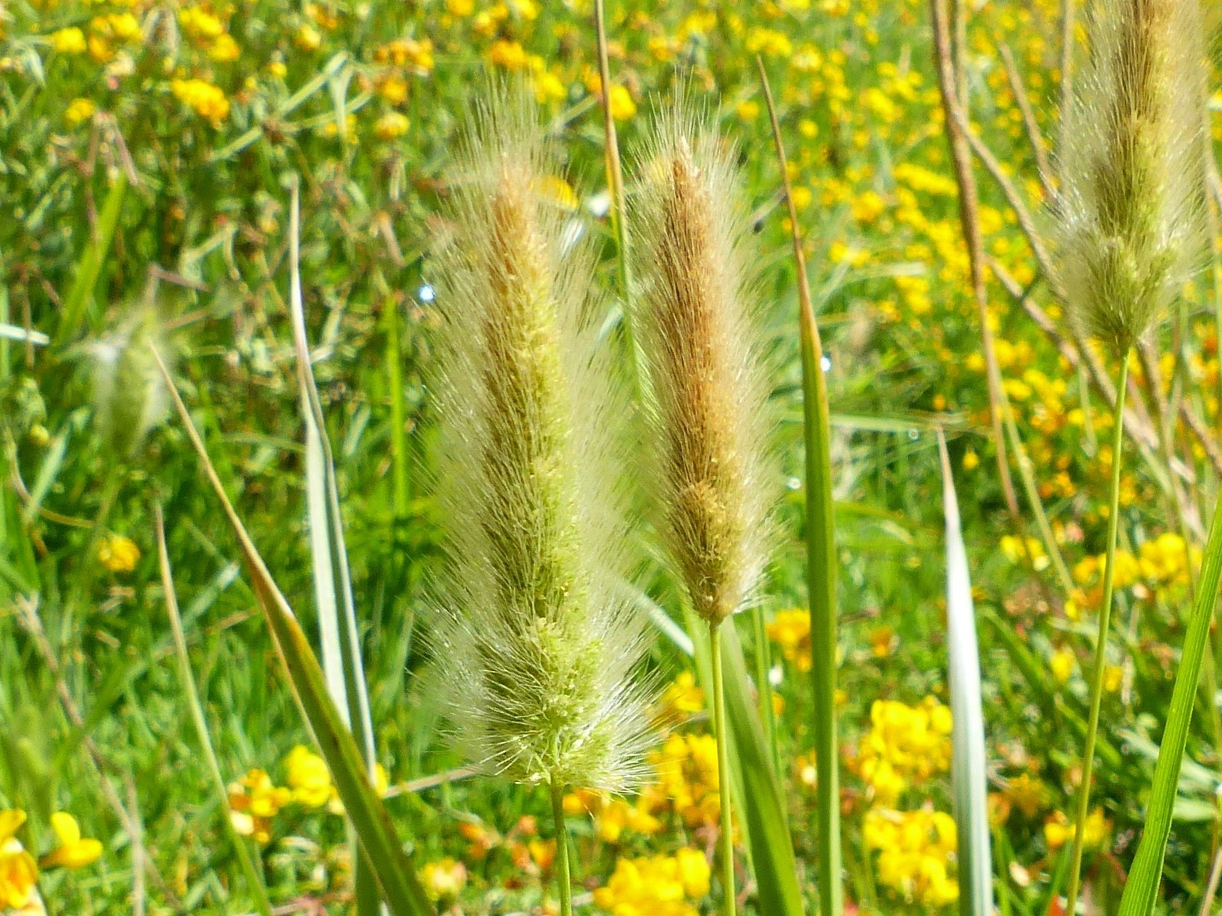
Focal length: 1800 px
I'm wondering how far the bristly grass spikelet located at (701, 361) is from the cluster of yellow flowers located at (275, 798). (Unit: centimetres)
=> It comes to 13.5cm.
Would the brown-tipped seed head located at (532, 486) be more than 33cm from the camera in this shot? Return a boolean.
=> false
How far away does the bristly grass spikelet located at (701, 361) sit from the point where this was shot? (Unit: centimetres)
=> About 22.0cm.
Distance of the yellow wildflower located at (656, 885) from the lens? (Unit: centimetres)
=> It's 28.9cm away.
